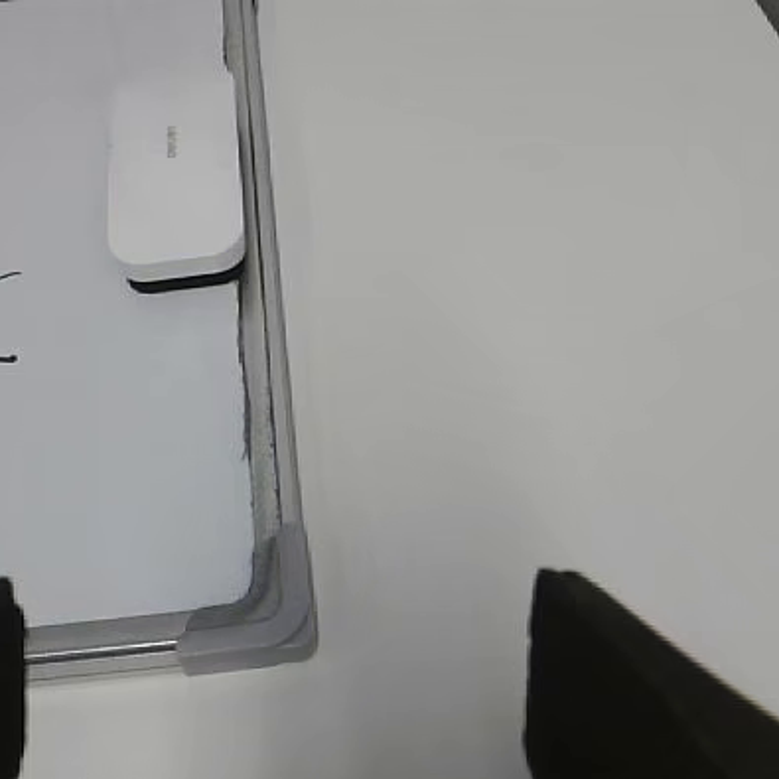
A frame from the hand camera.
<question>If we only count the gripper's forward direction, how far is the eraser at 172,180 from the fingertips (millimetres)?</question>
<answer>About 349 millimetres</answer>
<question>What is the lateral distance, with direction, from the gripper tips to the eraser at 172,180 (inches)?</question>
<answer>1.5 inches to the left</answer>
